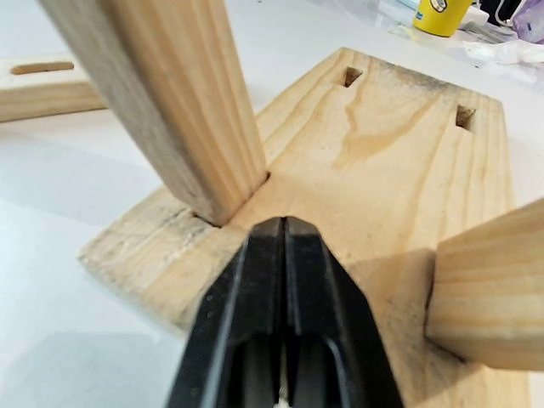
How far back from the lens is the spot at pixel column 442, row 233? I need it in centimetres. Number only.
10.8

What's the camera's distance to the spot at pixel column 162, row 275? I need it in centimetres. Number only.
8.3

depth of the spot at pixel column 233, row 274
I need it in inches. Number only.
2.6

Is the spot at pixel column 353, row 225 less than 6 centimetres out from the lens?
Nope.

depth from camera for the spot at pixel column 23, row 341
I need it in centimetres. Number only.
8.5

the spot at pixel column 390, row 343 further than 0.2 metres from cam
Nope.

